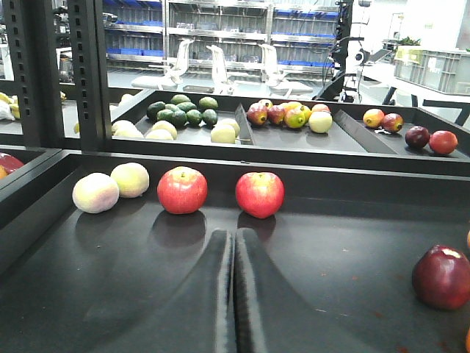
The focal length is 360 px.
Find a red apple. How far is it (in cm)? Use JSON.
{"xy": [181, 187], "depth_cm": 69.0}
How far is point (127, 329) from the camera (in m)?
0.450
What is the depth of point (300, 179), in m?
0.826
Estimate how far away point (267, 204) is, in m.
0.703
